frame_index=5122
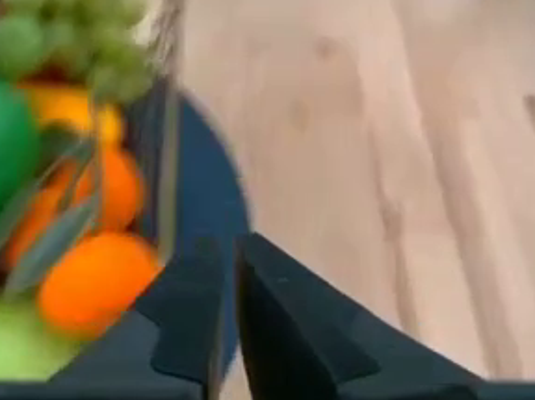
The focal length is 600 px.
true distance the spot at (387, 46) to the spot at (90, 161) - 347 mm.
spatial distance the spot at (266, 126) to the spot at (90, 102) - 183 mm.
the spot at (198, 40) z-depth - 488 mm.
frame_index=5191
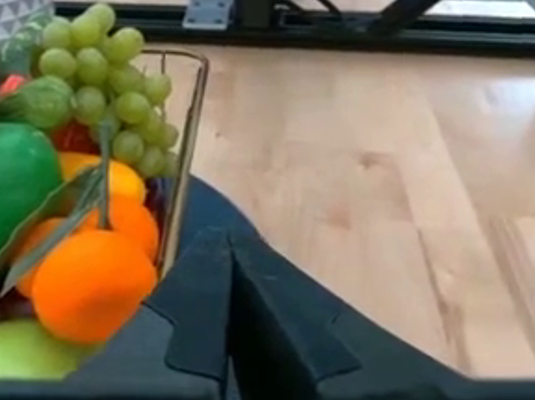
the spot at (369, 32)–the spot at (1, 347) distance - 570 mm.
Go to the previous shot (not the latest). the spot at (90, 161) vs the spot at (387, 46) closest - The spot at (90, 161).
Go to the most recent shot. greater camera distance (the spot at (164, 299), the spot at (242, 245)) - The spot at (242, 245).
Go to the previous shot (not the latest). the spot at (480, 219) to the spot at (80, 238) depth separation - 239 mm.
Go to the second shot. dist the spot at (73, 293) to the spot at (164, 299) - 130 mm.
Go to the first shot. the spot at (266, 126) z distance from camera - 452 mm.
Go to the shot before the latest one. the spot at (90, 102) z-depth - 291 mm.
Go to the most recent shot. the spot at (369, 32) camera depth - 686 mm.
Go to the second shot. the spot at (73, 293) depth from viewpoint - 196 mm.
